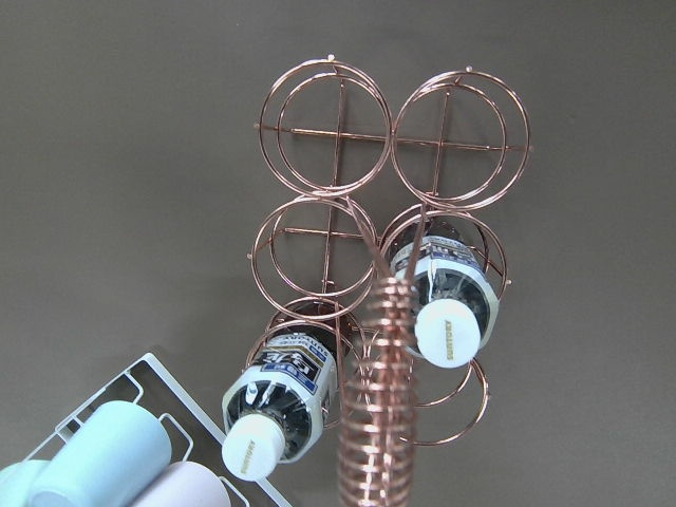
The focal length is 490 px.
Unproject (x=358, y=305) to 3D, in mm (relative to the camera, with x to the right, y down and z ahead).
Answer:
(18, 45, 445)

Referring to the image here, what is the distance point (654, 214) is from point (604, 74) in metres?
0.12

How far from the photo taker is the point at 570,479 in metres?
0.47

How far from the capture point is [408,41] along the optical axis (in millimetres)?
400

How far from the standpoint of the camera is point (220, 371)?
1.556 ft

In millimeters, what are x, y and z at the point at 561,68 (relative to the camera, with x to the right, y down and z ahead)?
(180, -152, 395)

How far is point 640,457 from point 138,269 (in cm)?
50.3

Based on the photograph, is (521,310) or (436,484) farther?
(436,484)

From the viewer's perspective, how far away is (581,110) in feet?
1.31

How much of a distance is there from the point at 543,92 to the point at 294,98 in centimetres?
20.5

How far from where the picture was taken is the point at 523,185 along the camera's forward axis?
1.368ft

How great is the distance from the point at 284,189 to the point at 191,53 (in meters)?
0.14

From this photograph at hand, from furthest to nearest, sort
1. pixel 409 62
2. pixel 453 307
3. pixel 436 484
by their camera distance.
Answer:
pixel 436 484 > pixel 409 62 > pixel 453 307

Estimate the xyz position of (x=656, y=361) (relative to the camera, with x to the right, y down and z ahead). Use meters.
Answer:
(0.285, 0.095, 0.439)

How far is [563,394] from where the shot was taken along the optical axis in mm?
453

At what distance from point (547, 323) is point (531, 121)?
177mm

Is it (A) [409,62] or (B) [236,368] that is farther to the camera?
(B) [236,368]

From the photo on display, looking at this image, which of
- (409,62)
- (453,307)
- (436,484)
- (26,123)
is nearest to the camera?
(453,307)

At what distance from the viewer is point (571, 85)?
0.40 meters

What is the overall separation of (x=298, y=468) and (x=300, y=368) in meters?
0.21

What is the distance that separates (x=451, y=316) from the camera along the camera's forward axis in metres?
0.27

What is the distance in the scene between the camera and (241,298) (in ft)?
1.50

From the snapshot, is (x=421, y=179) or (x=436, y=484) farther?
(x=436, y=484)
